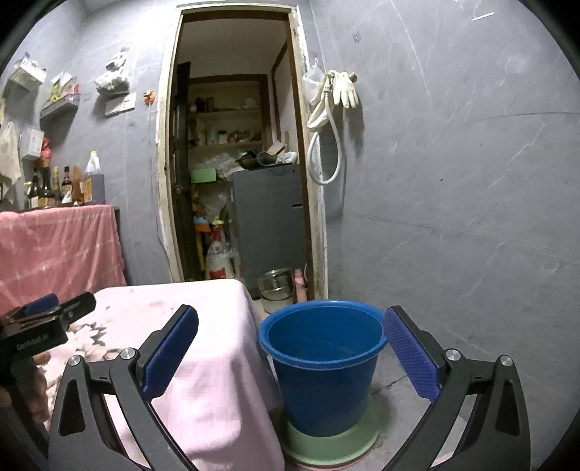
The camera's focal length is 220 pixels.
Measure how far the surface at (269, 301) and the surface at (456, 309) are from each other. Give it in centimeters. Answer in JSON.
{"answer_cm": 97.8}

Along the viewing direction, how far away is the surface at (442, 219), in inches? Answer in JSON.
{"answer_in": 20.6}

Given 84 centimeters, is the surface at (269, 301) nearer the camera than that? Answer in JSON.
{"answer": false}

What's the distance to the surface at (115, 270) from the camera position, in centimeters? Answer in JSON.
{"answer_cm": 68.1}

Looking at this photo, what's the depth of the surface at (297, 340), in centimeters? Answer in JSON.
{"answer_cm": 53.7}

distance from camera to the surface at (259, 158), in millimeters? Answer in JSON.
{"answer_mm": 1440}

